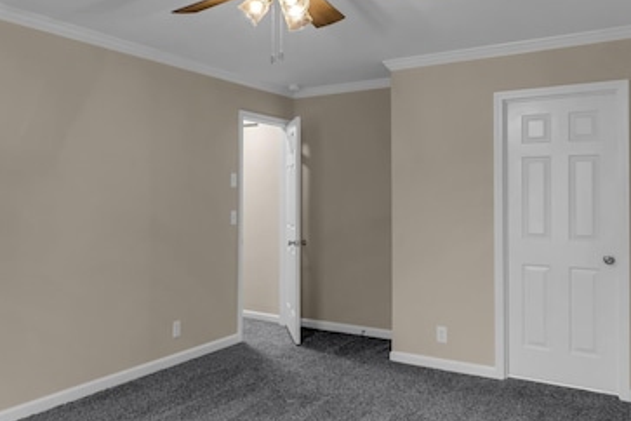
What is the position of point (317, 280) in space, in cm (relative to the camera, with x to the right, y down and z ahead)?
(0, 69, 582)

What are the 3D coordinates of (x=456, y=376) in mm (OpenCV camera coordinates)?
(1001, 1201, 4363)

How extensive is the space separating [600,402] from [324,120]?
3.25 meters

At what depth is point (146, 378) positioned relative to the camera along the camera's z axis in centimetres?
407

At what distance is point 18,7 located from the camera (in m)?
3.25

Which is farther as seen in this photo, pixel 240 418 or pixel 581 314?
pixel 581 314

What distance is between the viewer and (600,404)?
385cm

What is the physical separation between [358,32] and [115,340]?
257 cm

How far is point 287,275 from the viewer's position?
545 cm

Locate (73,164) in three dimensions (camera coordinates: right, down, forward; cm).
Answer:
(-153, -29, 366)

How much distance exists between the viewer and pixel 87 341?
12.2 ft

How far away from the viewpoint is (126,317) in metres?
4.01

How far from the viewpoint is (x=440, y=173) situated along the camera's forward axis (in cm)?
452

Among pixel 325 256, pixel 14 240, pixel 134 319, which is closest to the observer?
pixel 14 240

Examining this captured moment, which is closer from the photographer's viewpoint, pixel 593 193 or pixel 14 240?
pixel 14 240

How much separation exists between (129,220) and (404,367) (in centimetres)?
231

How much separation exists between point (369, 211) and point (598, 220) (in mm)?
1988

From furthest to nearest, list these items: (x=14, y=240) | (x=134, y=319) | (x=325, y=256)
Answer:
(x=325, y=256) → (x=134, y=319) → (x=14, y=240)

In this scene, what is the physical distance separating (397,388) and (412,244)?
1124 millimetres

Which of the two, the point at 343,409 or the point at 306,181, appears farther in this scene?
the point at 306,181

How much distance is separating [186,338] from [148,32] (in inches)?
89.3

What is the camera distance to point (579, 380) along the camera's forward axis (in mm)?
4142

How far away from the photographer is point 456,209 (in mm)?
4461
